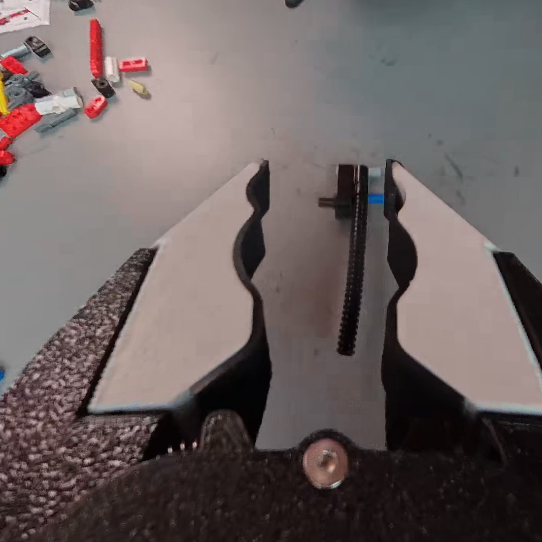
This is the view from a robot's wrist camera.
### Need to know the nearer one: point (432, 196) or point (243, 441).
Point (243, 441)

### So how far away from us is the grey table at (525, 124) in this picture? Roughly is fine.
0.19 m

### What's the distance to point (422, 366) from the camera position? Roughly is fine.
0.07 m

